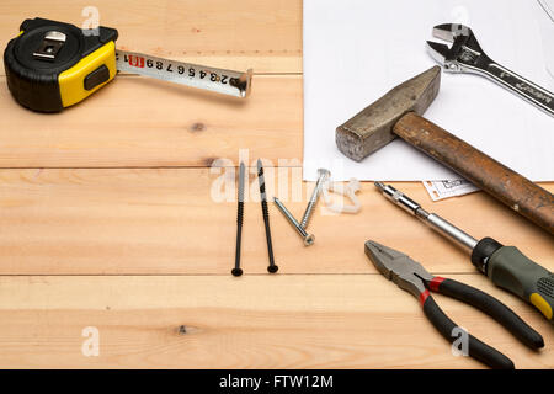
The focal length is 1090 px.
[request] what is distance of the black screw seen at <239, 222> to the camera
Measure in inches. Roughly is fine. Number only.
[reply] 32
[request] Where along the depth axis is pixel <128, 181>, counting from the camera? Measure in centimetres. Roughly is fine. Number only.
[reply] 84
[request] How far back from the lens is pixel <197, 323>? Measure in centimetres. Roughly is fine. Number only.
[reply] 76
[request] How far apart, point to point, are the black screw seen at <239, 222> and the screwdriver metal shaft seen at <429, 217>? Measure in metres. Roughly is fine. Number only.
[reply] 0.14
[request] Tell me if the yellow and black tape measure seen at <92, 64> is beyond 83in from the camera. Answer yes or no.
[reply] no
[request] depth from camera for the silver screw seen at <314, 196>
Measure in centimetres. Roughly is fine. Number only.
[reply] 82
